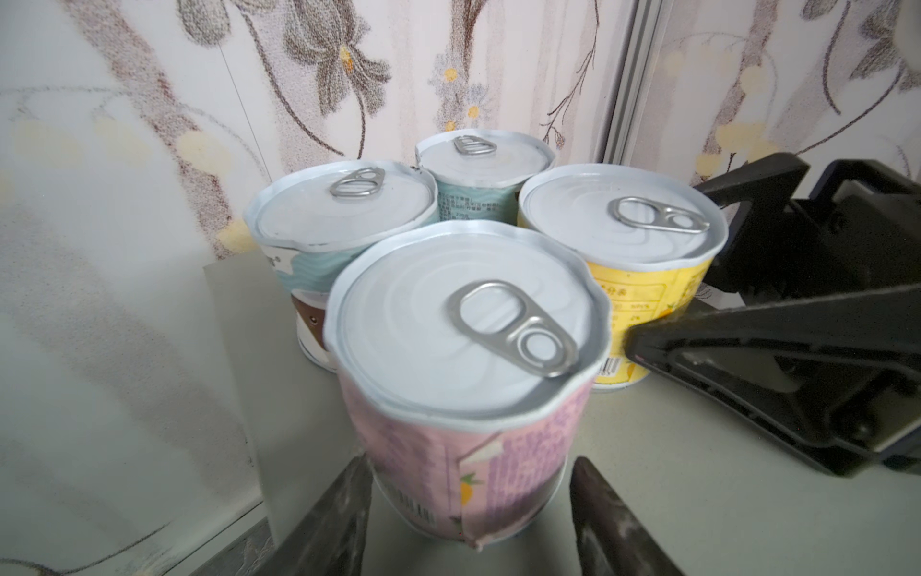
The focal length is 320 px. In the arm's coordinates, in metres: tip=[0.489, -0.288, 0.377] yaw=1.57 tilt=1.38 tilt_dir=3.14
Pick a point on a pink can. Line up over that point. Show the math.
Pink can: pixel (468, 327)
Going straight down, the gripper lands at: (468, 470)
Error right in the picture ≈ 0.000 m
Error up in the picture ≈ 0.013 m
Picture right, in the arm's axes = (cos(yaw), sin(yaw)) = (cos(1.57), sin(1.57)) = (0.001, 1.000)
Picture up, in the arm's axes = (-sin(yaw), cos(yaw)) = (-1.000, 0.001)
Move = error right × picture right + error up × picture up = 0.000 × (0.001, 1.000) + 0.013 × (-1.000, 0.001) = (-0.013, 0.000) m
Goal = tip + move = (0.489, -0.288) + (-0.013, 0.000) = (0.476, -0.288) m
Length of the move = √((-0.013)² + 0.000²) = 0.013 m
Lined up before the move (within 0.02 m)? 0.013 < 0.02, so yes
